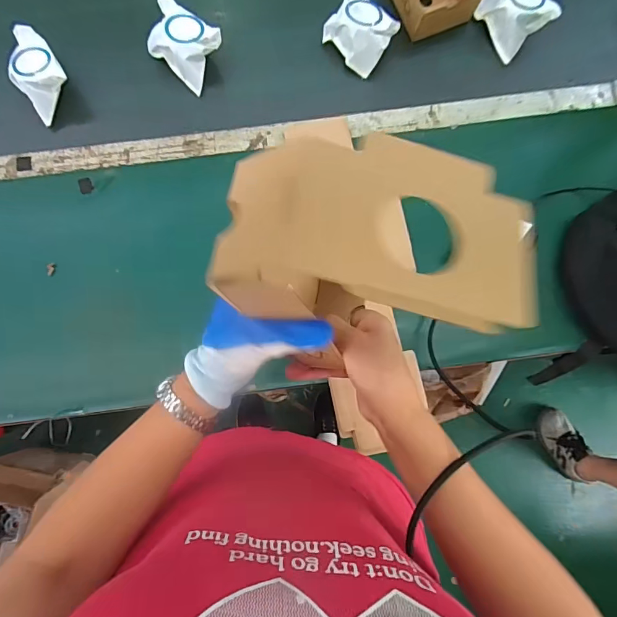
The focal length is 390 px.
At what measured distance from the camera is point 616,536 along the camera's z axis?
1.247 meters

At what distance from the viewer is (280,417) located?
49.89 inches

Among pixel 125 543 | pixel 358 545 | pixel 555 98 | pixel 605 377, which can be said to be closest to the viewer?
pixel 358 545

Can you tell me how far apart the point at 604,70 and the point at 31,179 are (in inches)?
34.76

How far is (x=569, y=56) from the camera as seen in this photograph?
2.283 ft

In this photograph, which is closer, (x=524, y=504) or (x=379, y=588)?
(x=379, y=588)

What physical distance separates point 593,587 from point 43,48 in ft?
6.170

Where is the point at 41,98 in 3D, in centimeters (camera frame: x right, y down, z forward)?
(-37.3, -28.8, 54.0)

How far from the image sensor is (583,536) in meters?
1.256

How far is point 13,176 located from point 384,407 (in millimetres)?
605

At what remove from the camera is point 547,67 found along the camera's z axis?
0.699 meters

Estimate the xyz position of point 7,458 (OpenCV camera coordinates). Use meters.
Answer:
(-0.829, 0.415, 0.974)

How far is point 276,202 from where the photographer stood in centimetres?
23.8

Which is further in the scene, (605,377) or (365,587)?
(605,377)

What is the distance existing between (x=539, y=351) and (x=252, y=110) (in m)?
0.538

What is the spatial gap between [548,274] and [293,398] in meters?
0.850

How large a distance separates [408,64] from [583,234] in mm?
366

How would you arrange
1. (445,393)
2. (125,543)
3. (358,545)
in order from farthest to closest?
(445,393), (125,543), (358,545)

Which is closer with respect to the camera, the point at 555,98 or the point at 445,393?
the point at 555,98

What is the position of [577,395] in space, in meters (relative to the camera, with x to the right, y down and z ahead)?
(0.852, 0.291, 1.338)

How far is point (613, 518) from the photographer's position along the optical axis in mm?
1252

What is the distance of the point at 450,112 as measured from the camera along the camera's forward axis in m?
0.638

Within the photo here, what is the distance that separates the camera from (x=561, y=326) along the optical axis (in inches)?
23.08
